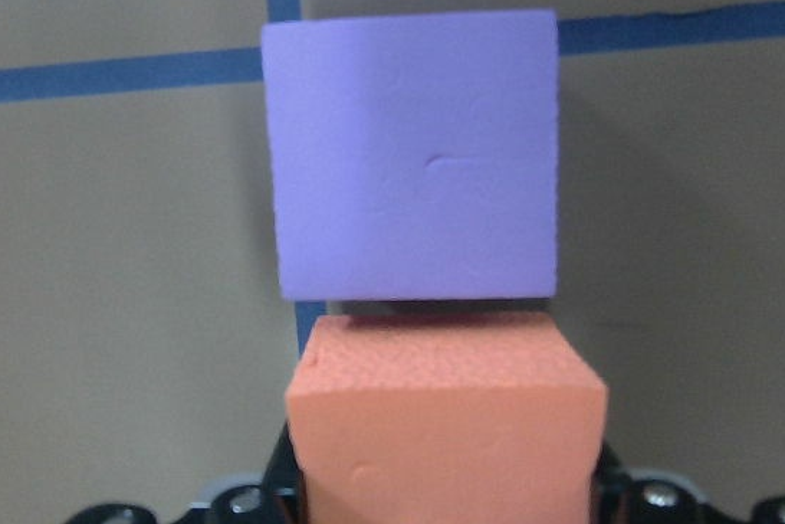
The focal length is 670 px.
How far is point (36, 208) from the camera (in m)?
0.212
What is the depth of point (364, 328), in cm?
15.4
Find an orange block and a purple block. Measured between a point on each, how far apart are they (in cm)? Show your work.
Orange block: pixel (446, 451), depth ≈ 12.6 cm
Purple block: pixel (413, 156), depth ≈ 13.9 cm
Gap across the image ≈ 5.8 cm
Depth gap = 13.9 - 12.6 = 1.3 cm
Straight-line distance = √(gap across the image² + depth gap²) = √(5.8² + 1.3²) = 5.9 cm
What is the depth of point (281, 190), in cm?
14.2
